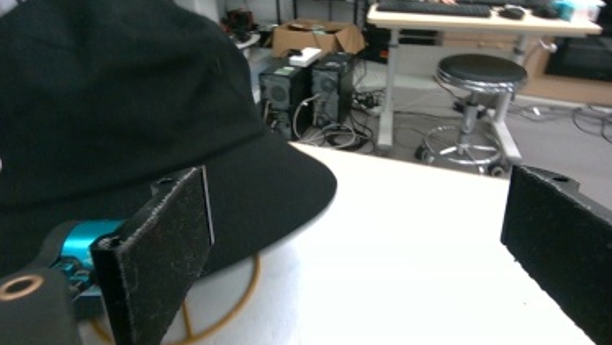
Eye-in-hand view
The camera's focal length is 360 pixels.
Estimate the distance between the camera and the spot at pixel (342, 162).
20.2 in
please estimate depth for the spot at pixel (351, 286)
13.3 in
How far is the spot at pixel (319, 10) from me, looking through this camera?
124.5 in
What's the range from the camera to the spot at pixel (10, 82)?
7.2 in
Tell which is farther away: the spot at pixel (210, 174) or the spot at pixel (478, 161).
The spot at pixel (478, 161)
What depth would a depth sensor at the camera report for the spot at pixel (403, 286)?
13.2 in
